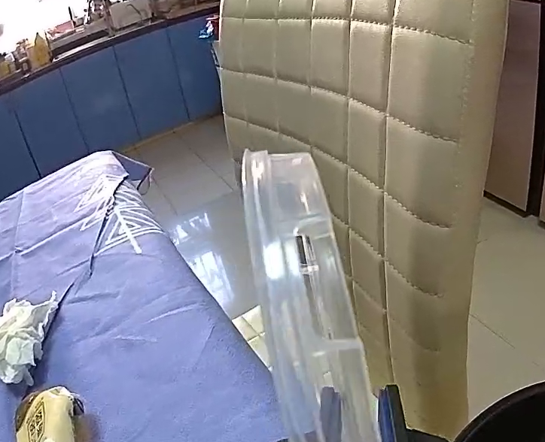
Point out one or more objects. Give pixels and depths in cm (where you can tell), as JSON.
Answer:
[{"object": "crumpled white tissue", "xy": [19, 338], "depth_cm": 26.8}, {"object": "cream quilted chair", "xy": [396, 134], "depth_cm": 31.9}, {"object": "clear plastic lid", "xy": [309, 330]}]

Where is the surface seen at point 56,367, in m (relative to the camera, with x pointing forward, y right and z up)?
(0.283, -0.152, -0.093)

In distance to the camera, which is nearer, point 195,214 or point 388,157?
point 388,157

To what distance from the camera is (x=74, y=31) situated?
2.98m

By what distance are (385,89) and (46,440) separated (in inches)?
12.01

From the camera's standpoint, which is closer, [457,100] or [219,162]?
[457,100]

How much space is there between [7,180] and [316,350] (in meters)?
3.30

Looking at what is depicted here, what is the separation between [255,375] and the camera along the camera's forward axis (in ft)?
0.82

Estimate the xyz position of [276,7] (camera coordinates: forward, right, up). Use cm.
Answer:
(44.4, -0.4, 22.1)

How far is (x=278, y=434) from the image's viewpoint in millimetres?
209

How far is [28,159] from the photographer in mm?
2825

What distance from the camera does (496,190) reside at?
1.61 meters

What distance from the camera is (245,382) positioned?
9.56 inches

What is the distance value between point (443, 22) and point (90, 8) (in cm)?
343.8

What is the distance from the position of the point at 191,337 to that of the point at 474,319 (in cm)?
111.6

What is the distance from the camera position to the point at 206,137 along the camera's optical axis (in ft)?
9.69

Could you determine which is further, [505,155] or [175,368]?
[505,155]

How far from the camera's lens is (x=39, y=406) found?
8.27 inches
